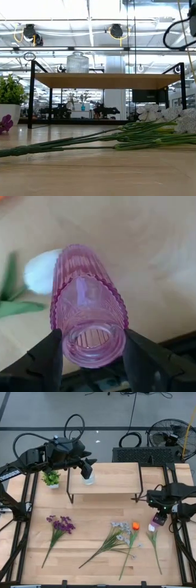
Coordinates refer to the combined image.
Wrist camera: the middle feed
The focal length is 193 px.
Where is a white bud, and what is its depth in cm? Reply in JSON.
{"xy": [40, 271], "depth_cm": 17.1}
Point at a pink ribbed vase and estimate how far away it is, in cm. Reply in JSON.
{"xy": [86, 309], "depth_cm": 10.0}
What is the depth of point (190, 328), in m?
0.196
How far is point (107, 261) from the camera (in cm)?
17.9
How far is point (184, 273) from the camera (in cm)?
17.1
